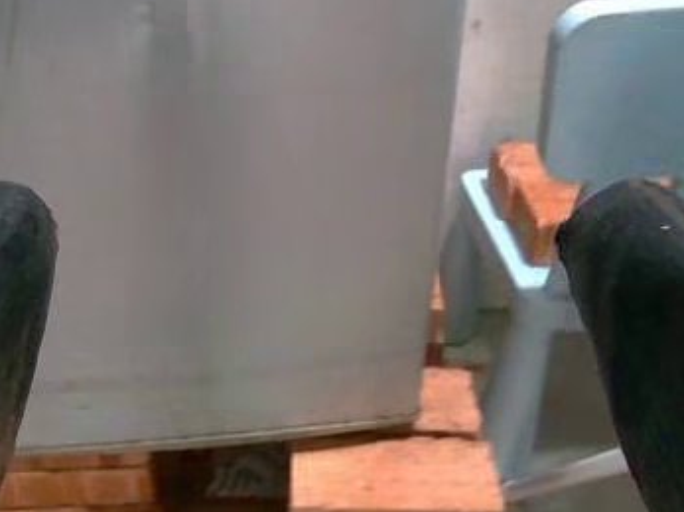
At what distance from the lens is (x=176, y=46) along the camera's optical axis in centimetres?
54.4

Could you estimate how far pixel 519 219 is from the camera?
0.951m

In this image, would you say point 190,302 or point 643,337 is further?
point 190,302

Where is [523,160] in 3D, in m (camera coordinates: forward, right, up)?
(0.982, 0.214, 0.116)

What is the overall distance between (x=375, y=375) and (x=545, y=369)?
0.267m

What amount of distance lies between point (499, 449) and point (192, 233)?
536 mm

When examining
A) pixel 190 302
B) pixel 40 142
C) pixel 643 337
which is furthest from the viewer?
pixel 190 302

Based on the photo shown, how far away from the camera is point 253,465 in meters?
1.019

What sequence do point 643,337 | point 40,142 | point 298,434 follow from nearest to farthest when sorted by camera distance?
point 643,337, point 40,142, point 298,434

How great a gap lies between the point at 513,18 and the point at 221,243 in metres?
0.546

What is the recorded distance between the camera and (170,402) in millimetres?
755

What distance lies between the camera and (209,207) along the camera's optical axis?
62.9 centimetres

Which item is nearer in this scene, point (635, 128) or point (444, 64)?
point (444, 64)

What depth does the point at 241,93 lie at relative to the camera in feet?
1.887

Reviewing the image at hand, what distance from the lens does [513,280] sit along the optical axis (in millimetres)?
923

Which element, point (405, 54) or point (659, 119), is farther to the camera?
point (659, 119)

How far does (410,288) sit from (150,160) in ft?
0.870

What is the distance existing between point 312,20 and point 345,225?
0.183m

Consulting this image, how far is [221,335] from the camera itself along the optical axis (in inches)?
28.23

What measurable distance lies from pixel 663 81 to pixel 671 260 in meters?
0.679

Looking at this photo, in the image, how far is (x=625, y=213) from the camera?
96 millimetres

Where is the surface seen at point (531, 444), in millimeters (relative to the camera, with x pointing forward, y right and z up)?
(1017, 223, -223)

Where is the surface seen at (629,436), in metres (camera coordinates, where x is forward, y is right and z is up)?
(0.098, 0.032, -0.020)
